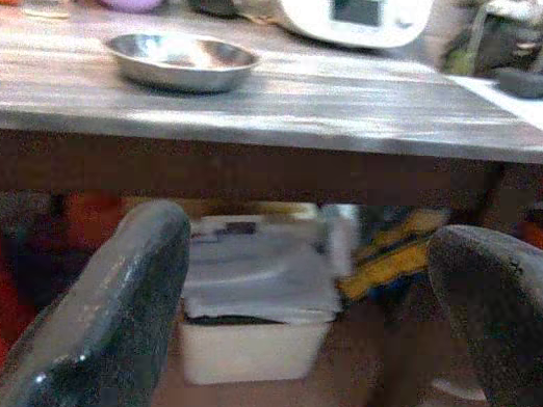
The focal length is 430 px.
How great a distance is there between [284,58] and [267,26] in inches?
10.73

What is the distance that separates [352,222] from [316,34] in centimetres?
50.8

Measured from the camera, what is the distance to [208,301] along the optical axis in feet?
2.641

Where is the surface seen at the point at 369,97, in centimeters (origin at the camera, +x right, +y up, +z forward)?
(11.4, 12.4, 48.5)

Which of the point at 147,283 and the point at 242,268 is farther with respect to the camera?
the point at 242,268

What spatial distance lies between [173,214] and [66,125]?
0.889 feet

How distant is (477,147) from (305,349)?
2.136 ft

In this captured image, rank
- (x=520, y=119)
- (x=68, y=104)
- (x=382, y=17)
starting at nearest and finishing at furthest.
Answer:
(x=68, y=104) < (x=520, y=119) < (x=382, y=17)

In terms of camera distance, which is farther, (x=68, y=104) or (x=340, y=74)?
(x=340, y=74)

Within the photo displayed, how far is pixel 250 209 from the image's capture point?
992 mm

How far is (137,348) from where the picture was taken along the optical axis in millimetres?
69

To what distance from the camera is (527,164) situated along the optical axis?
0.417m

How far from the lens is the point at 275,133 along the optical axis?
0.348 m

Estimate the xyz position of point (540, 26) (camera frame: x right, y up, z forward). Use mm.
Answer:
(504, 333, 766)

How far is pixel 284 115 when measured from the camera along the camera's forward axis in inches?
14.97

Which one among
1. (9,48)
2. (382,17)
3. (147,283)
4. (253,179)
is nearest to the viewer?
(147,283)

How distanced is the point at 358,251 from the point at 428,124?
23.71 inches

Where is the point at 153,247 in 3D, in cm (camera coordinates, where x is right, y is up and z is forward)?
(-2.1, -0.8, 7.7)

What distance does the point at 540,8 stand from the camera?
2.529ft

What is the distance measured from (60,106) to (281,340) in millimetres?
680

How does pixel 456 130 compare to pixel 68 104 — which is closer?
pixel 68 104

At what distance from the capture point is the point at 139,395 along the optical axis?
0.239 feet

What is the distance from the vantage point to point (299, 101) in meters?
0.424
